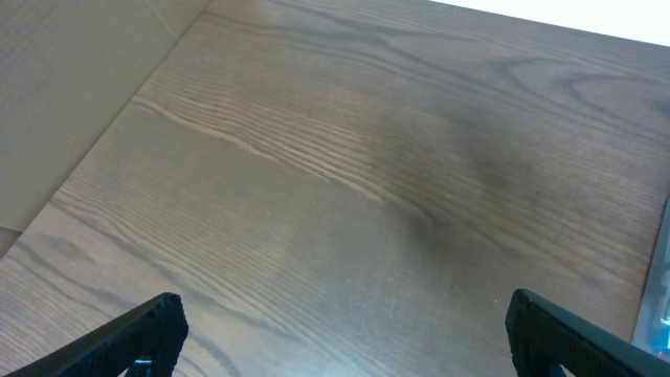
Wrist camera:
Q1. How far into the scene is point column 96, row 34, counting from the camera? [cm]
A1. 48.1 centimeters

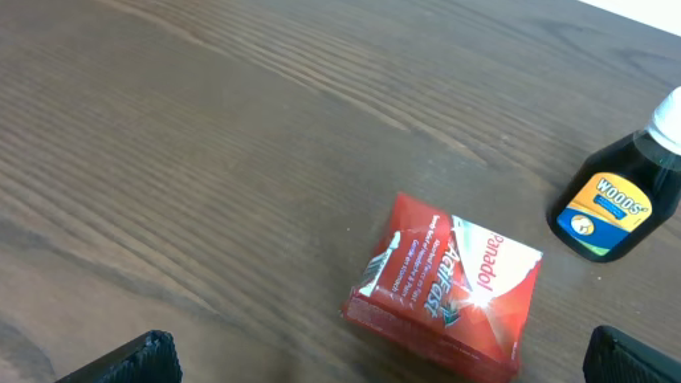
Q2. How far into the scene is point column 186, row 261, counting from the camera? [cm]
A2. 23.6 centimeters

